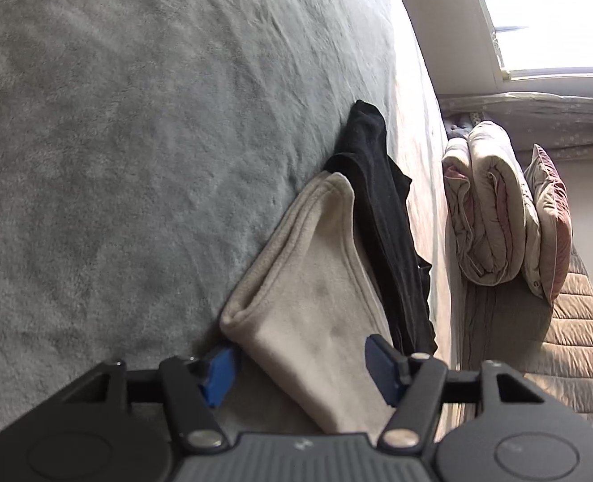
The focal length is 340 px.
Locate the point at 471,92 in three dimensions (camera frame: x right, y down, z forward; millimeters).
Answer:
(1247, -1088, 2009)

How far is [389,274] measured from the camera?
1.006 ft

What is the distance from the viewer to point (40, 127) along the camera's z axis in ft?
0.256

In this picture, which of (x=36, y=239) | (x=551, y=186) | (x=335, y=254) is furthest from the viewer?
(x=551, y=186)

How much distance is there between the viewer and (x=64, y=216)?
3.40 inches

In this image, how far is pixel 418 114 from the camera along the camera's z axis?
0.725 m

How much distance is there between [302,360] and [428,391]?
0.105 meters

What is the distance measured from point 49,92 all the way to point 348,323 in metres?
0.223

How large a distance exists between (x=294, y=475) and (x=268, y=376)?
118mm

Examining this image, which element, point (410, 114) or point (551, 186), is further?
point (551, 186)

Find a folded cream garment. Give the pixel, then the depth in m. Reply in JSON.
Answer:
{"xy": [307, 305], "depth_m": 0.189}

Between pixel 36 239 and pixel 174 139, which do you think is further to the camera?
pixel 174 139

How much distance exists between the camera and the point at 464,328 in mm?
1021

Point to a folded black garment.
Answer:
(379, 198)

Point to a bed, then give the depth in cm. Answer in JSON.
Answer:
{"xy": [106, 126], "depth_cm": 10.0}

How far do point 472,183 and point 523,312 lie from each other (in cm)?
53.7

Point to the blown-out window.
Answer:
(554,10)

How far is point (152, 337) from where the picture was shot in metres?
0.110

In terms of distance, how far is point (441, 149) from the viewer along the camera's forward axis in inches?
42.36

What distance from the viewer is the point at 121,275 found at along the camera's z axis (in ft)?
0.338

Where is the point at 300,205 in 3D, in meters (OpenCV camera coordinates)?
(0.002, -0.021, 0.201)
